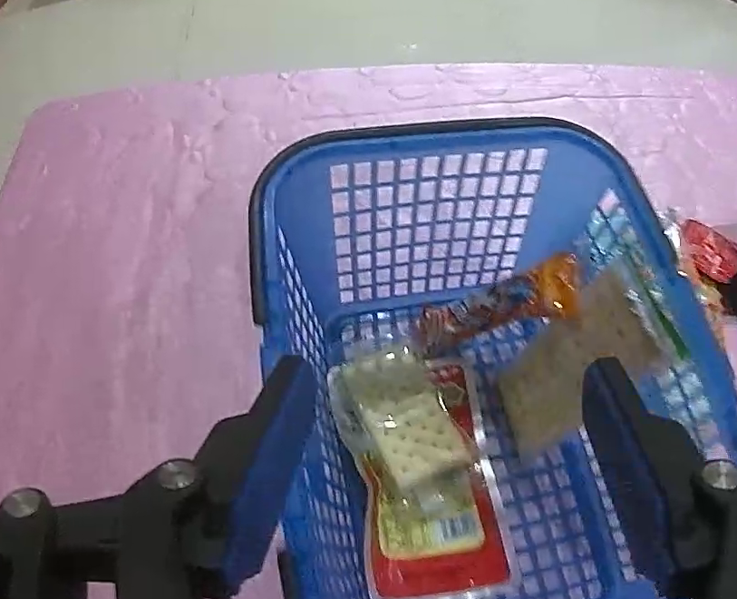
Q1. Tell me the distance from the camera to point <670, 52>.
A1. roughly 1.189 m

Q2. Could you tell me how far apart point <633, 325> and point <106, 78> really are?
A2. roughly 1.240 m

Q3. Checking: how far is point <506, 498> from my camera right now?
A3. roughly 0.289 m

Q4. which of point <633, 325> and point <150, 64> does the camera see from farther away
A4. point <150, 64>

Q5. How far from the camera would you say point <525, 14> is?
A5. roughly 1.225 m

Q6. please estimate depth for point <285, 186>
A6. roughly 0.237 m

Q7. How far away from the viewer does point <106, 78> sit?
A7. roughly 1.097 m

